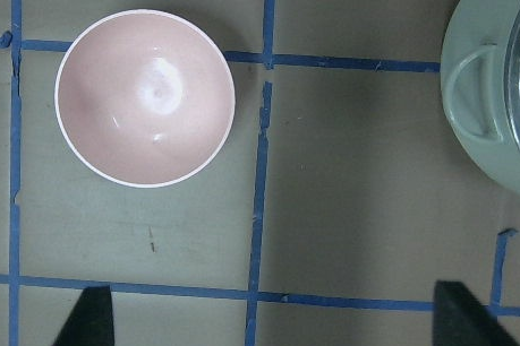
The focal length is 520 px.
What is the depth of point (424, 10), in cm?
48.7
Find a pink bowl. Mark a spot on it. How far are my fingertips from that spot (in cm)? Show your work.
Where the fingertips would meet: at (269, 298), depth ≈ 16.0 cm
Pink bowl: at (146, 92), depth ≈ 49.5 cm
Ahead = object depth - fingertip depth = 49.5 - 16.0 = 33.5 cm
Right of the fingertips ≈ -9.1 cm
Down from the fingertips ≈ -7.3 cm
Straight-line distance = √(ahead² + right² + down²) = √(33.5² + (-9.1)² + (-7.3)²) = 35.5 cm
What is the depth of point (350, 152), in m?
0.51
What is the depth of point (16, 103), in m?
0.51
